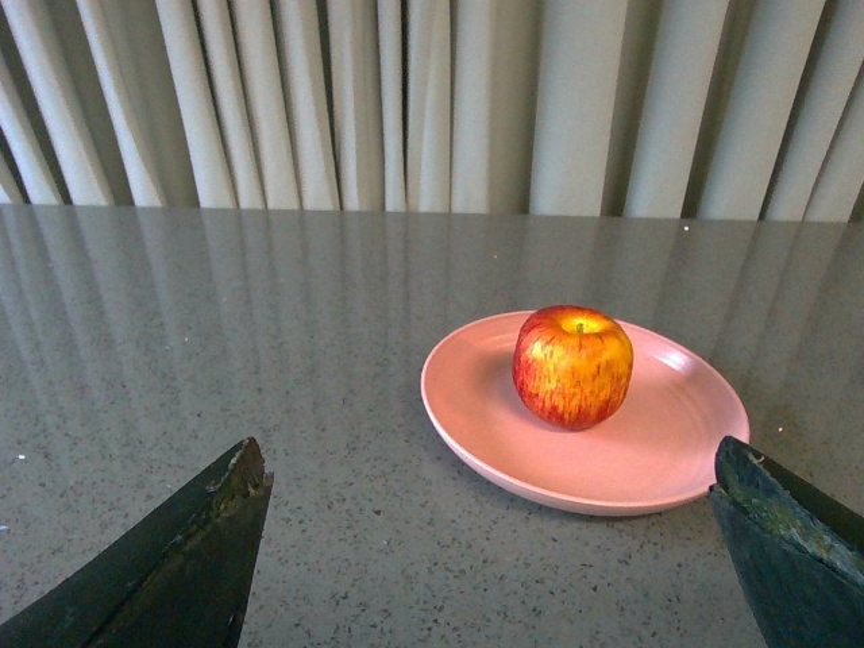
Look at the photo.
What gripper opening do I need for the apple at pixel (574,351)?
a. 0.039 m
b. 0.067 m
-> b.
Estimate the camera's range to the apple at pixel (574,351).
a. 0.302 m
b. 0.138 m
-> a.
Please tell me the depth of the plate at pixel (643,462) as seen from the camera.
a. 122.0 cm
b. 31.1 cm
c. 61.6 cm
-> b.
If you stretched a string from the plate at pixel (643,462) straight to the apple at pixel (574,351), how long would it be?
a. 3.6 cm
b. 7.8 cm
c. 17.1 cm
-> b.
